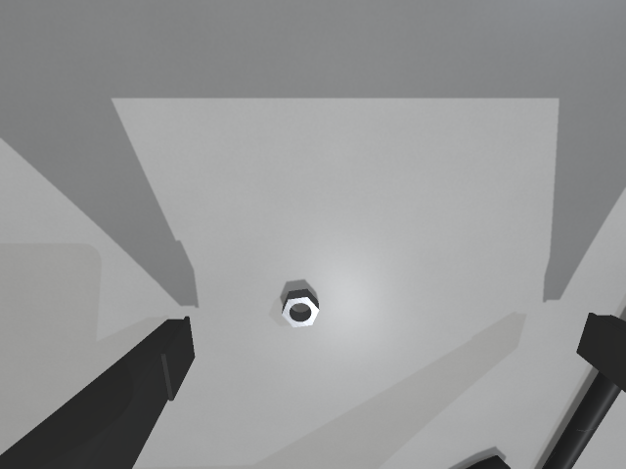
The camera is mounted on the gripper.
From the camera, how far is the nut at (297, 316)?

~3.7 inches

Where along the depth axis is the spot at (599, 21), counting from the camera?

~2.8 inches

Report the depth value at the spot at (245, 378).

~4.1 inches

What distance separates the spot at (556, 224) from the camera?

~3.5 inches

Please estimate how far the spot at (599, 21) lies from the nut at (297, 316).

~4.2 inches

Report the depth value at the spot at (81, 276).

~3.5 inches

